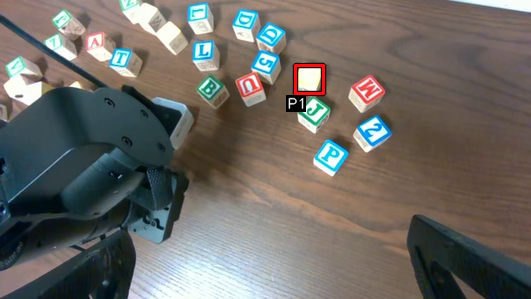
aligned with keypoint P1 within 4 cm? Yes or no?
no
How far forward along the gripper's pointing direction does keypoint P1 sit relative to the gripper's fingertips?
~27.9 cm
